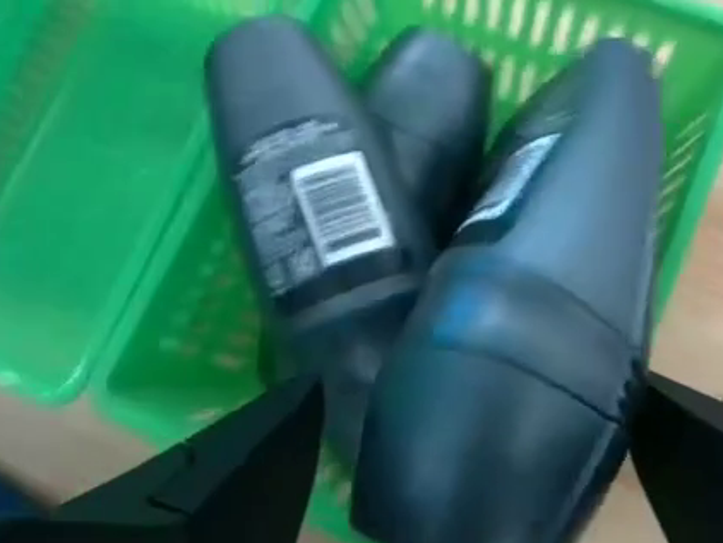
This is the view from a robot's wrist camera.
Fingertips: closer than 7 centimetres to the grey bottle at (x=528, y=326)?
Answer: yes
